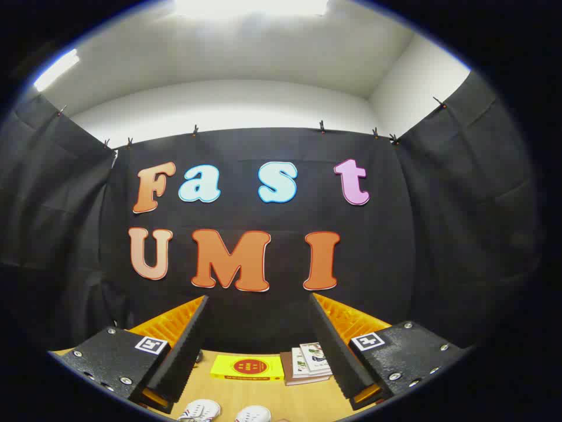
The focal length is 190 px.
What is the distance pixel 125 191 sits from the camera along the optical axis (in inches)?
38.32

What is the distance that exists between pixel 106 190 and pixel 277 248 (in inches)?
49.79

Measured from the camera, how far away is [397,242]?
915 mm

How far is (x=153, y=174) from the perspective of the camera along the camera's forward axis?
0.99 metres

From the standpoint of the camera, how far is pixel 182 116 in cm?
152.4

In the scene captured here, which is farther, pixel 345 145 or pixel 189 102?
pixel 189 102

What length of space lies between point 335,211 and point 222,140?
80.1 centimetres

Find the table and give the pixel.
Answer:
(228,394)

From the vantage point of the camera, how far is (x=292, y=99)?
1.82 meters

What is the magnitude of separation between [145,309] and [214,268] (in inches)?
22.83

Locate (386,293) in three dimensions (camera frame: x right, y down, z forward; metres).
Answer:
(0.584, 0.490, 0.833)

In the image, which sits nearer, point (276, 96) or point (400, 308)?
point (400, 308)

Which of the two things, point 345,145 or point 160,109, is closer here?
point 345,145

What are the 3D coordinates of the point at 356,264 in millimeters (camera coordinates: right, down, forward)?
(386, 295, 876)

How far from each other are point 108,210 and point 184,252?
705 millimetres

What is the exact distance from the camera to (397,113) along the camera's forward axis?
1678 millimetres

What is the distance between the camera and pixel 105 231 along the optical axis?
0.84 metres

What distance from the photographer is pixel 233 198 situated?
95.0 centimetres
